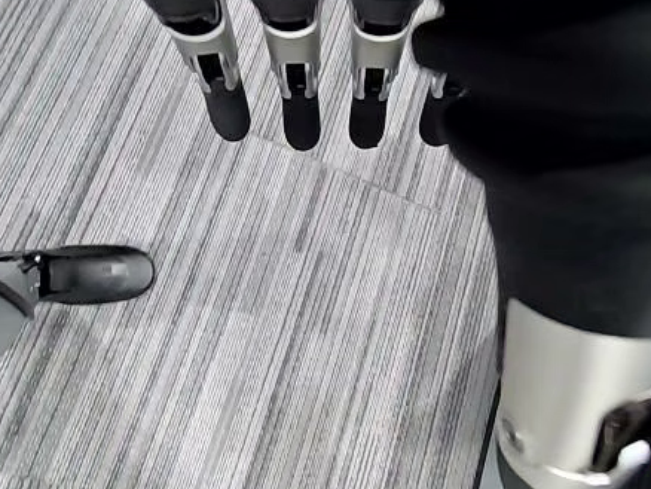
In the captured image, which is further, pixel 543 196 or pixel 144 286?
pixel 144 286

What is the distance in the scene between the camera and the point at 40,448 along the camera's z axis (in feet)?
1.792

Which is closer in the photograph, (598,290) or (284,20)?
(598,290)

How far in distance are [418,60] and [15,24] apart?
0.682 meters

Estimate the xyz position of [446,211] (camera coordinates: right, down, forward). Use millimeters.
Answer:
(178, -48, 669)

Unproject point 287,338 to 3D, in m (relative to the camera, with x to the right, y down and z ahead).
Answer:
(-0.048, 0.120, 0.601)

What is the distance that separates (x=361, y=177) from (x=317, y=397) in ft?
0.984

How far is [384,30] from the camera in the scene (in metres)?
0.137

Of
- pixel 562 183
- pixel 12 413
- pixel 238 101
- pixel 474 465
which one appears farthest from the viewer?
pixel 474 465

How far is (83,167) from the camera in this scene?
580 mm

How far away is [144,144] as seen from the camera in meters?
0.594

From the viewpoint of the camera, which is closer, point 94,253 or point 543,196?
point 543,196

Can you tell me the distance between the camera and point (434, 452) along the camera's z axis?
2.041 ft

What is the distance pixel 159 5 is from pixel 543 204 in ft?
0.310

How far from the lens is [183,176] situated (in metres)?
0.598

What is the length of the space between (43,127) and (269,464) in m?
0.487

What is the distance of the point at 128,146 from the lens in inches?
23.26

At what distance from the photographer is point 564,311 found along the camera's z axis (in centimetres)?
7.1

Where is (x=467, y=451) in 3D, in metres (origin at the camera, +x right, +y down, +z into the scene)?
(0.196, 0.286, 0.632)

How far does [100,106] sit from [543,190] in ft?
2.066

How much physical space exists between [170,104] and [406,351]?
0.445 m

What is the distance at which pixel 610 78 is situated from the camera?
52mm

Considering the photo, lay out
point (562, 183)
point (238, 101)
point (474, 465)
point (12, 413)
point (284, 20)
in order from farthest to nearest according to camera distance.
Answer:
point (474, 465) > point (12, 413) > point (238, 101) > point (284, 20) > point (562, 183)
